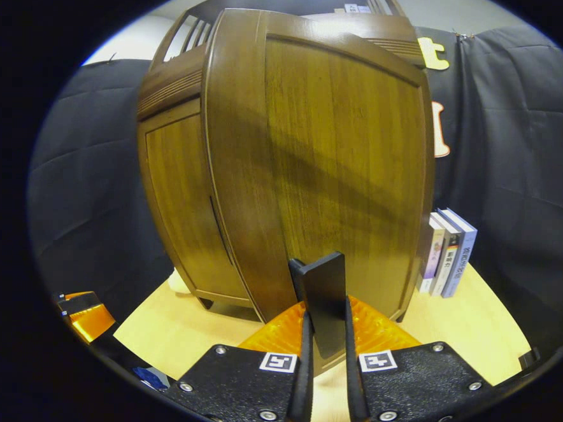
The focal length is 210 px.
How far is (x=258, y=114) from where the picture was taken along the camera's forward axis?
0.10 m

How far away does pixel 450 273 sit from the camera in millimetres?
339

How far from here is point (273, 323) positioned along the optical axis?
0.10 metres

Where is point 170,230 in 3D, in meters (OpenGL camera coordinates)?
(-0.247, -0.046, -0.398)

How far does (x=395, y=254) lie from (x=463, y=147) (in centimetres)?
85.9

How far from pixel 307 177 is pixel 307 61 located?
0.09m

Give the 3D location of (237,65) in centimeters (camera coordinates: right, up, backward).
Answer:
(-3.1, 8.9, -8.4)

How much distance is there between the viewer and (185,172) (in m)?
0.33

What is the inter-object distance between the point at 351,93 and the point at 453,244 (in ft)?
1.35

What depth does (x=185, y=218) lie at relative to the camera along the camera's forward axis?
0.37 m

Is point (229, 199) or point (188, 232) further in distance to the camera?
point (188, 232)

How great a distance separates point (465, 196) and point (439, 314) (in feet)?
2.27

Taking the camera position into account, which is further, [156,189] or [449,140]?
[449,140]

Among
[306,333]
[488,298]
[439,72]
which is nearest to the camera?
[306,333]

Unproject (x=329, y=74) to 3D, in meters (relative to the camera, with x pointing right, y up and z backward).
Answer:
(0.027, 0.109, -0.110)

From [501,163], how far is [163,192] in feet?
3.51

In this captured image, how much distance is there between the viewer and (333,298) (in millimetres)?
124

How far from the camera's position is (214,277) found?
1.329ft

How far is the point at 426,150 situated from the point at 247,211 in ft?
0.76

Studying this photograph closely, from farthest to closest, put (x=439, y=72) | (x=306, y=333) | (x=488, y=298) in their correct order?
(x=439, y=72), (x=488, y=298), (x=306, y=333)

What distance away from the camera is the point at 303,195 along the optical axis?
5.19 inches

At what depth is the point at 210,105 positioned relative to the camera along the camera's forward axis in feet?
0.29
